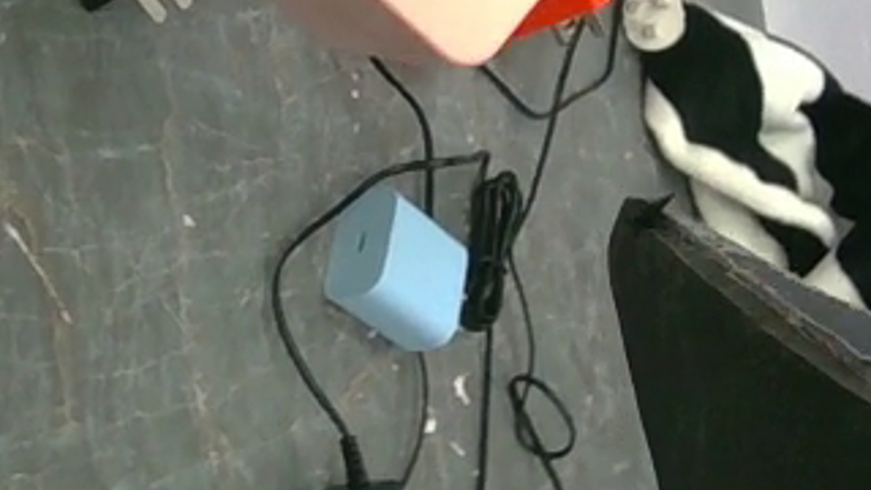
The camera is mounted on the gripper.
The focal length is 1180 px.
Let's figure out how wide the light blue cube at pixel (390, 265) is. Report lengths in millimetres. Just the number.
51
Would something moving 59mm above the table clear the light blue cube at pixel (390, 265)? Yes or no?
yes
